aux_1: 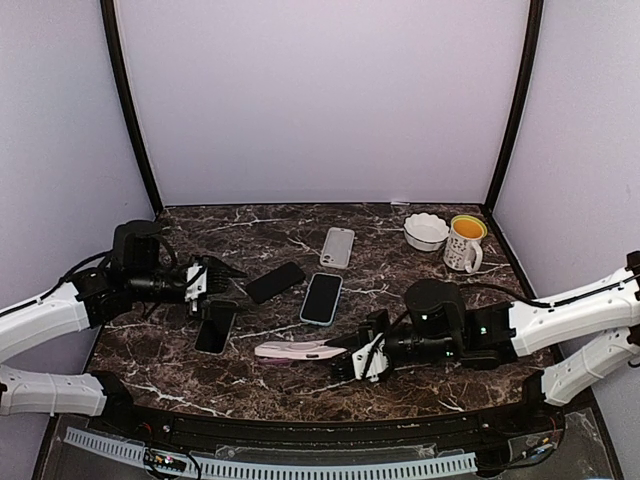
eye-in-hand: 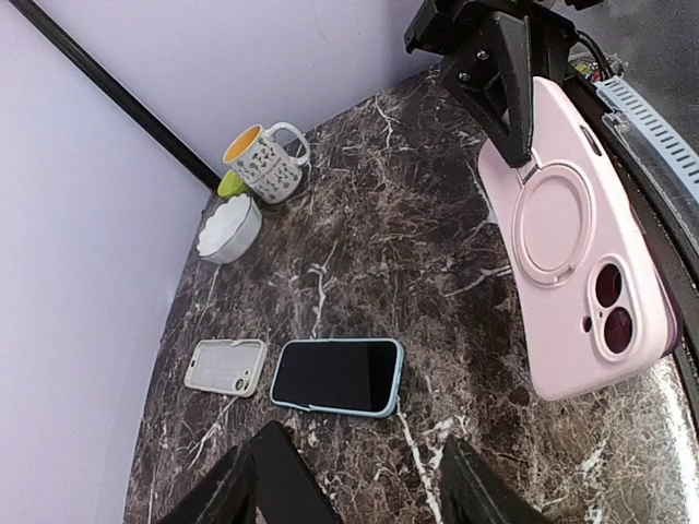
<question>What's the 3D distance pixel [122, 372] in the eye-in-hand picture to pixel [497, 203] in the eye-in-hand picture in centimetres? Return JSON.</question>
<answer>{"value_cm": 65.0}</answer>
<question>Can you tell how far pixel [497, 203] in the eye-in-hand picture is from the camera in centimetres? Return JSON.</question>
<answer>{"value_cm": 19.7}</answer>
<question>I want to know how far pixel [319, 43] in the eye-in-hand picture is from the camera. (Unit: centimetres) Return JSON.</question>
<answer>{"value_cm": 66.8}</answer>
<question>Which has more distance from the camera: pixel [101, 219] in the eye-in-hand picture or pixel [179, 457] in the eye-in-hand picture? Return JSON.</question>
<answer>{"value": "pixel [101, 219] in the eye-in-hand picture"}</answer>
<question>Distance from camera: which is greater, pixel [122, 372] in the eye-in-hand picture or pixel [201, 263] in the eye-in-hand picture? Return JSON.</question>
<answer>{"value": "pixel [201, 263] in the eye-in-hand picture"}</answer>
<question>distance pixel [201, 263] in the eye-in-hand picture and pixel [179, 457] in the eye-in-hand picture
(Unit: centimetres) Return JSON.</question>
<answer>{"value_cm": 37.7}</answer>
